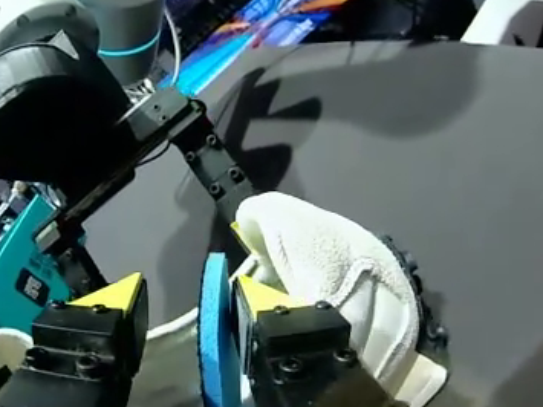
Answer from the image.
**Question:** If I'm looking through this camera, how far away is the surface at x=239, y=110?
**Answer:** 54.4 cm

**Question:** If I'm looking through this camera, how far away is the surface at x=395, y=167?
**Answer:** 24.3 cm

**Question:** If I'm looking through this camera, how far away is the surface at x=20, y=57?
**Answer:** 9.4 cm

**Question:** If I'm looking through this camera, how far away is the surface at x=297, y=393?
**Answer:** 6.6 cm

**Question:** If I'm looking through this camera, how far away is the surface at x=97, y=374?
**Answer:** 6.3 cm

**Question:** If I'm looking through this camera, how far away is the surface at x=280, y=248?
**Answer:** 11.0 cm

